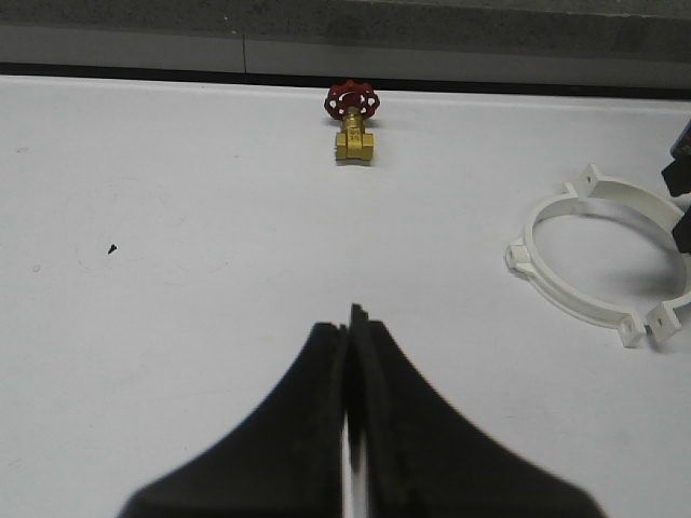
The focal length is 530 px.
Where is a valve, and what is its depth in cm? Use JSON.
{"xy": [351, 103], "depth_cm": 50.4}
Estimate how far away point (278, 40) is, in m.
0.53
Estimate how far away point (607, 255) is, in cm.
43.1
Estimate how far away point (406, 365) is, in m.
0.10
